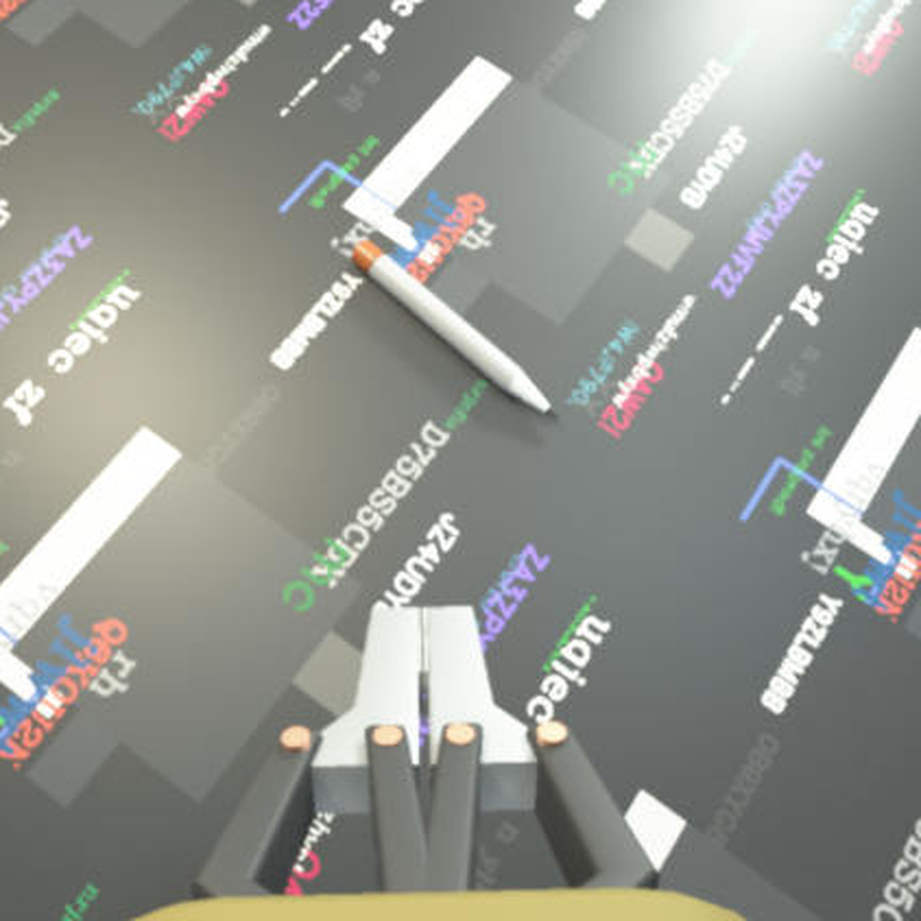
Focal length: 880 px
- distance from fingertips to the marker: 21.4 cm
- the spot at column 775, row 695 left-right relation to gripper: right
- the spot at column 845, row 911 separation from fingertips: 24.3 cm
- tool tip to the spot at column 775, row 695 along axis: 11.7 cm
